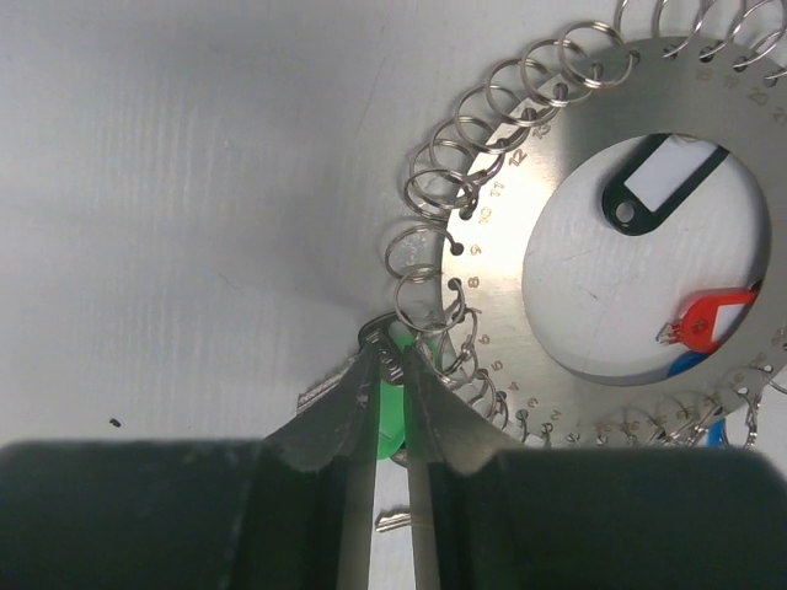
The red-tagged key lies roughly 0.12 m from the fingertips.
